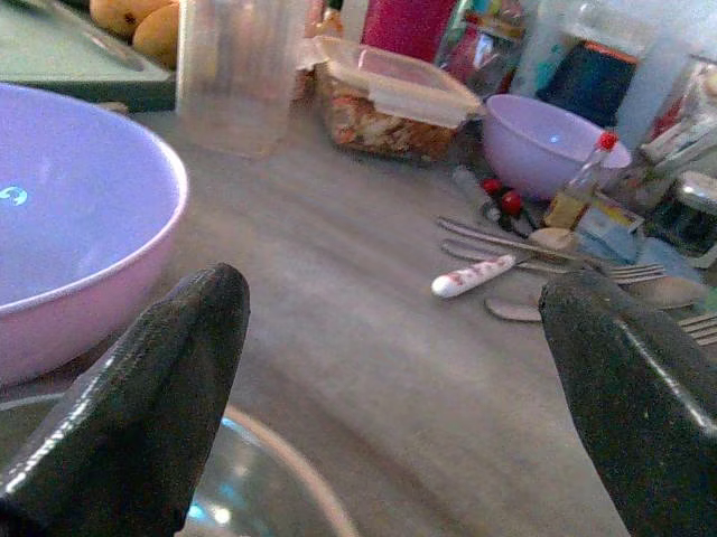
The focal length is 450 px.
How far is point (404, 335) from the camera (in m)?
0.222
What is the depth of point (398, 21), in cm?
47.6
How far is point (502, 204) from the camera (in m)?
0.371
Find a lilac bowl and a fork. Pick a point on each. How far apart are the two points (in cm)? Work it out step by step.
Lilac bowl: at (539, 144), depth ≈ 36.6 cm
Fork: at (700, 327), depth ≈ 30.1 cm
Difference across the image ≈ 16.2 cm
Depth difference = 36.6 − 30.1 = 6.5 cm
Straight-line distance = √(difference across the image² + depth difference²) = √(16.2² + 6.5²) = 17.5 cm
